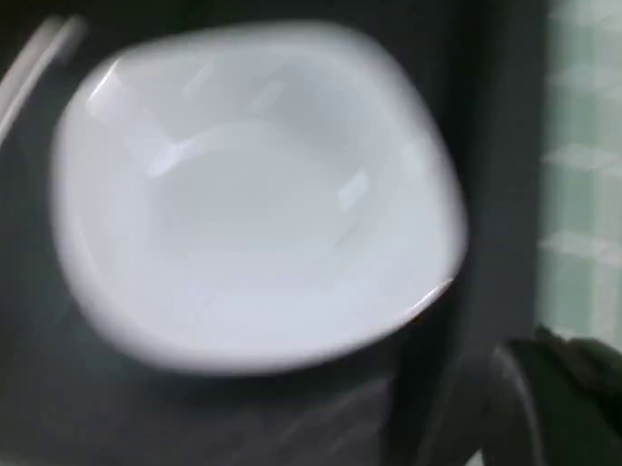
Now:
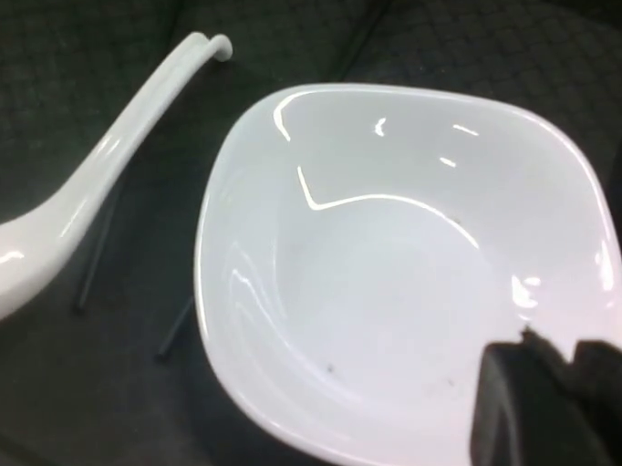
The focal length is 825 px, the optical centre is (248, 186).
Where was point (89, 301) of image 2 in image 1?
out of view
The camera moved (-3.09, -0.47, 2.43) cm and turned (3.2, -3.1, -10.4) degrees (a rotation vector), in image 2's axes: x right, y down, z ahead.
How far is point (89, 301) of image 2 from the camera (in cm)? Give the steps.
In image 1: out of view, so can't triangulate
Estimated depth ≈ 27.7 cm
